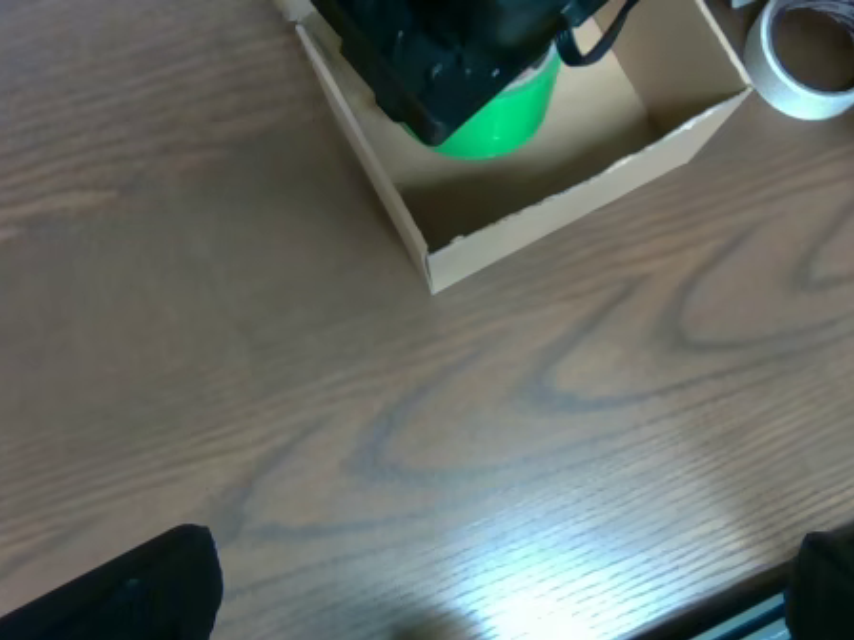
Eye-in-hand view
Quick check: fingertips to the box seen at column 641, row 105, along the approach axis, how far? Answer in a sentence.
The box seen at column 641, row 105 lies ahead of the gripper tips, along the gripper axis, by 37.2 centimeters.
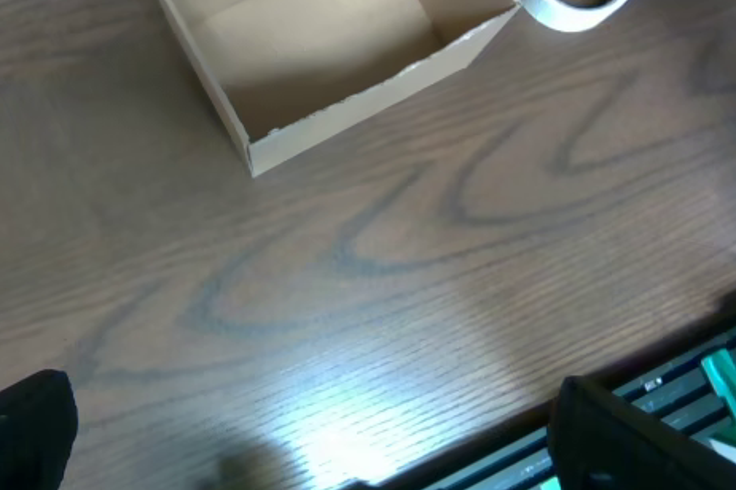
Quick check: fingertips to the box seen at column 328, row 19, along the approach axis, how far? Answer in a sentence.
The box seen at column 328, row 19 lies ahead of the gripper tips, along the gripper axis, by 36.6 centimeters.
